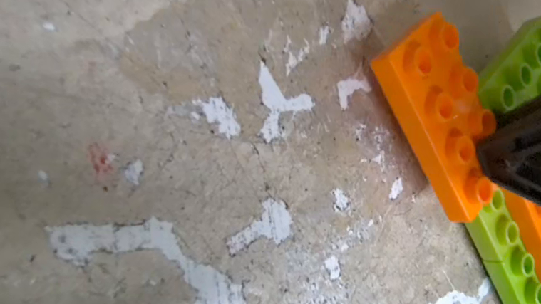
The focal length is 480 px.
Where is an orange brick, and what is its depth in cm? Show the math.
Pixel: (430, 82)
Endpoints: (406, 36), (490, 198)
Apparent size = sqrt((490 - 406)^2 + (198 - 36)^2) = 182 px
Real size ≈ 6.2 cm
Distance = focal length * real size / apparent size = 480 * 6.2 / 182 = 16.4 cm
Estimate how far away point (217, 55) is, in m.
0.14
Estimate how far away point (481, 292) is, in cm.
21.1
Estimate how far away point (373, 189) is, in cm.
17.5
